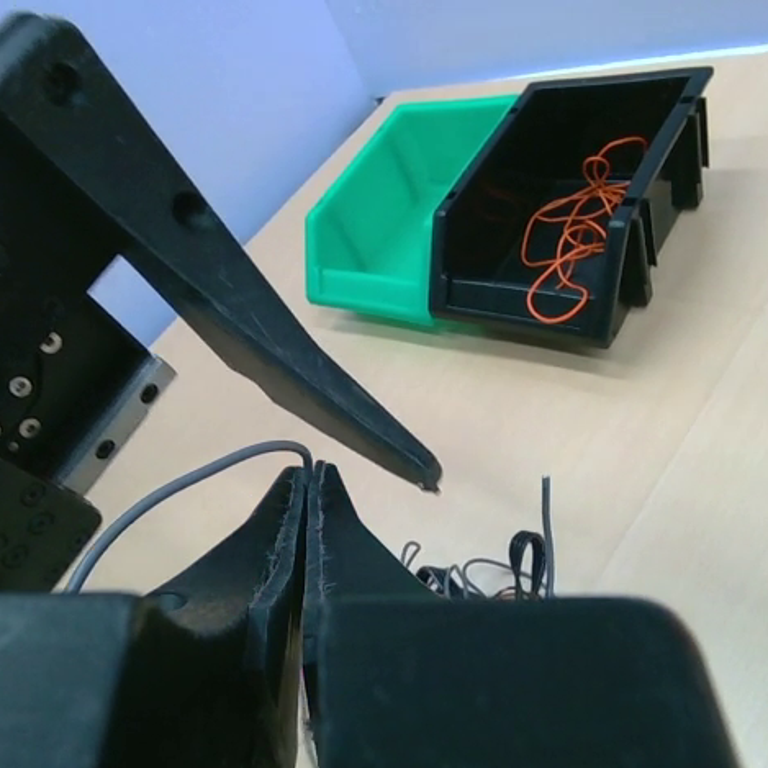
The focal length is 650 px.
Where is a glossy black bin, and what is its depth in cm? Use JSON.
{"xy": [562, 121], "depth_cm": 44.8}
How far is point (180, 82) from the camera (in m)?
0.660
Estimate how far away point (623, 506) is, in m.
0.316
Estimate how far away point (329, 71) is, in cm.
76.8
